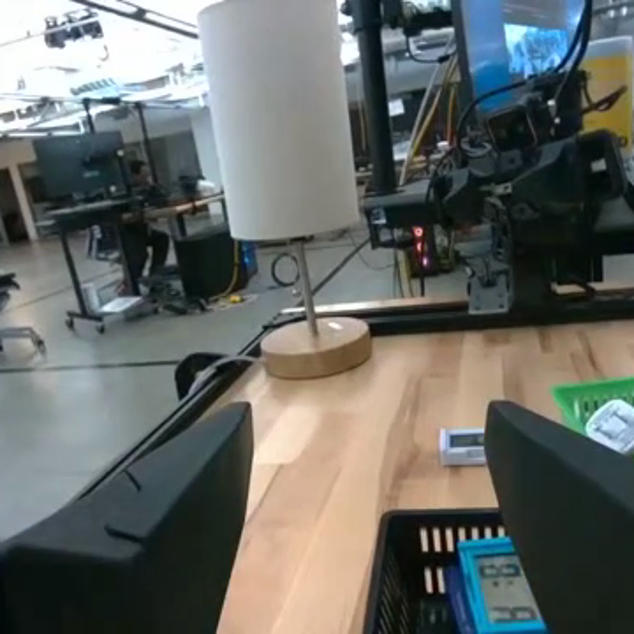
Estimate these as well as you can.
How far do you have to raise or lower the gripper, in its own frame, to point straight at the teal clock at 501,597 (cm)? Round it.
14 centimeters down

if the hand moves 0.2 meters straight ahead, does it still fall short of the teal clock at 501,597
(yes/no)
no

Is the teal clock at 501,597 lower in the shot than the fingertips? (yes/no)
yes

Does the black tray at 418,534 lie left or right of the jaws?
right

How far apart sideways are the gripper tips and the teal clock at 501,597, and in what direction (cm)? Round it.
7 centimeters right

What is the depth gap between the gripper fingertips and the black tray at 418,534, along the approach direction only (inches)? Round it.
6 inches

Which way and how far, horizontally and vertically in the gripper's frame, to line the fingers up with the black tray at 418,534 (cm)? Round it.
4 centimeters right and 16 centimeters down

